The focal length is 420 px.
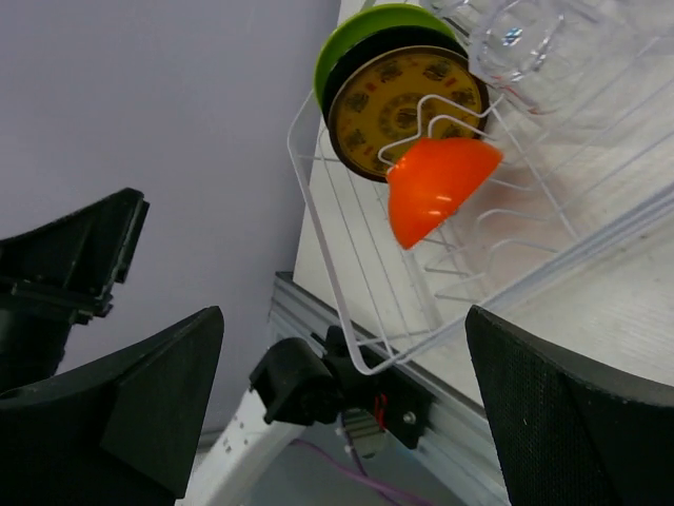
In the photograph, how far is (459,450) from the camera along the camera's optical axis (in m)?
0.41

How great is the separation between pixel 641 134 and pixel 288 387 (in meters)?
0.37

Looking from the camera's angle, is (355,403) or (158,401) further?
(355,403)

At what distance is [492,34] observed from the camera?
279 millimetres

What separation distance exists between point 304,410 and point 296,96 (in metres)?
0.49

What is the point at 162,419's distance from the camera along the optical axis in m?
0.10

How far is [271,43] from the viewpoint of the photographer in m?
0.63

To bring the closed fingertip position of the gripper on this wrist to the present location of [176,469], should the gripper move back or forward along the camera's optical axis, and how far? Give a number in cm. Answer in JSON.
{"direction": "back", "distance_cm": 4.0}

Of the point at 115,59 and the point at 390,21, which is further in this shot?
the point at 115,59

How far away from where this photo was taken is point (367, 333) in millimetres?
548

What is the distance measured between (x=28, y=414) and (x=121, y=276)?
0.25 meters

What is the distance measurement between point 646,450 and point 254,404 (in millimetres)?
423

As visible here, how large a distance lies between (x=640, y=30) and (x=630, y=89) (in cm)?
4.2

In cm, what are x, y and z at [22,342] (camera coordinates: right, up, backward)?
(-21.6, -5.5, -27.4)

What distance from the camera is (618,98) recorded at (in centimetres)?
31.3

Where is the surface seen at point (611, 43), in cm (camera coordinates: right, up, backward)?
(20.8, 16.9, -32.0)

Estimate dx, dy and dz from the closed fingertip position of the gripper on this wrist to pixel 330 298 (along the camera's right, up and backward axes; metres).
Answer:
(-0.022, -0.041, -0.475)

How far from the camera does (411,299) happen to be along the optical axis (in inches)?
19.04

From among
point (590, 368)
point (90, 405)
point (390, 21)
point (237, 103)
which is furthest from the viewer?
point (237, 103)

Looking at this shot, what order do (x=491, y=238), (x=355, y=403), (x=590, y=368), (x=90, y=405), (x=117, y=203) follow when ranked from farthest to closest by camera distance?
1. (x=355, y=403)
2. (x=491, y=238)
3. (x=117, y=203)
4. (x=590, y=368)
5. (x=90, y=405)

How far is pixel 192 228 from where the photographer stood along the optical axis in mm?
634

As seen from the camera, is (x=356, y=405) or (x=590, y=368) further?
(x=356, y=405)

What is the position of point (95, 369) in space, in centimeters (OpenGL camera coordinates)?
(-5.7, -2.5, -9.3)

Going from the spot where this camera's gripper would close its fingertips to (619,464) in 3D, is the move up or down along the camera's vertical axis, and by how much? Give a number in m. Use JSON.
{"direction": "down", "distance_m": 0.017}

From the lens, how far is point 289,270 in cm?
75.1

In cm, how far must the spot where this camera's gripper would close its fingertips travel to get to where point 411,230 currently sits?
19.3

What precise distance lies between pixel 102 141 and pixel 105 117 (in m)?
0.03
